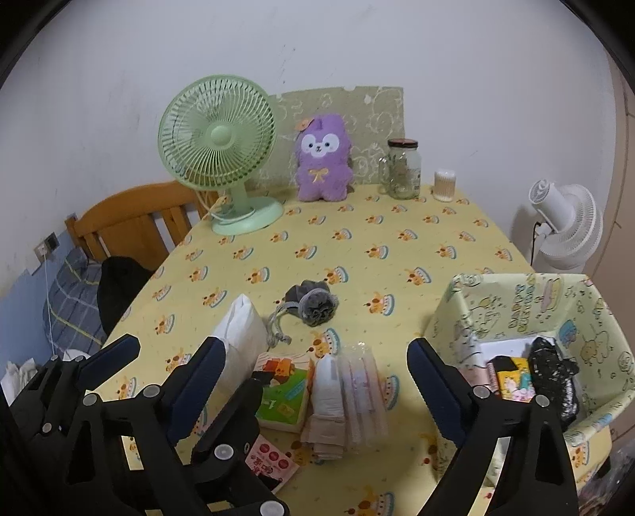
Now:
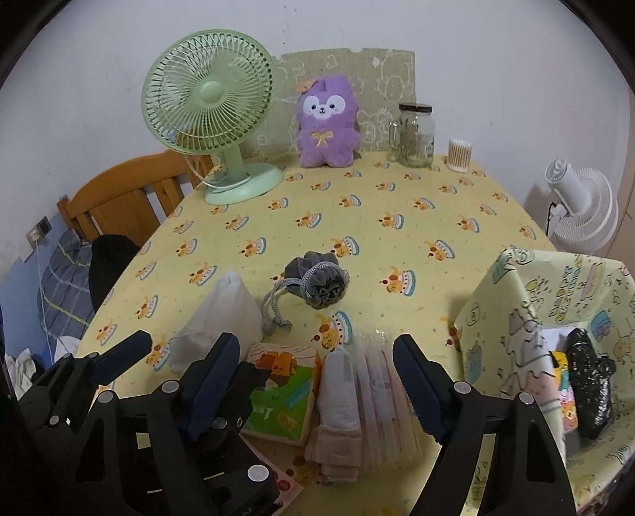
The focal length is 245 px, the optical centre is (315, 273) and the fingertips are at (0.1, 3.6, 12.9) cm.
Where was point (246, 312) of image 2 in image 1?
[255, 329]
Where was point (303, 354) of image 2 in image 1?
[299, 360]
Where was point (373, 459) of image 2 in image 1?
[354, 440]
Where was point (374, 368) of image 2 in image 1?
[355, 371]
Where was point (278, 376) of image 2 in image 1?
[280, 376]
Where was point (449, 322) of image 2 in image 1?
[420, 335]
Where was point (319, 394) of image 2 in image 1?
[312, 390]
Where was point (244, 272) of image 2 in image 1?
[251, 297]
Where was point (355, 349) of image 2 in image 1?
[341, 357]
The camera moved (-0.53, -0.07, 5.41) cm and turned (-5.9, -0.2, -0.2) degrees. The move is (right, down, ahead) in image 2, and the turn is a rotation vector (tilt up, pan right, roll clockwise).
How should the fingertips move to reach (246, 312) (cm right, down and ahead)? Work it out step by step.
Match in image 1: (255, 329)
Lens distortion: small
Corrected for the turn = (255, 329) rotated by (5.9, 0.2, 0.2) degrees = (257, 303)
Parallax in x = 257 − 246 = 11 px
Pixels from centre = 257 − 315 = -58 px
Depth = (focal length × move right − pixels from centre × move ahead) / parallax = (245 × (-0.53) − (-58) × 5.41) / 11 = (-129.85 − (-313.78)) / 11 = 183.93 / 11 = 16.7 cm
Right of the camera ≈ -4.9 cm
Down from the camera ≈ 2.7 cm
From the fingertips = (right, down, depth) − fingertips = (-4.9, 2.7, 16.7) − (0.1, 3.6, 12.9) = (-5.0, -0.9, 3.8) cm
If I closed now, would that point be between the fingertips? no
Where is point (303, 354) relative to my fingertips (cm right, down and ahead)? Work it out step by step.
Match in image 1: (299, 360)
Lens distortion: too large to triangulate
Depth by eye ≈ 16.9 cm
Right of the camera ≈ -0.9 cm
Down from the camera ≈ 5.8 cm
From the fingertips = (right, down, depth) − fingertips = (-0.9, 5.8, 16.9) − (0.1, 3.6, 12.9) = (-1.0, 2.2, 4.0) cm
If I closed now, would that point be between the fingertips? no
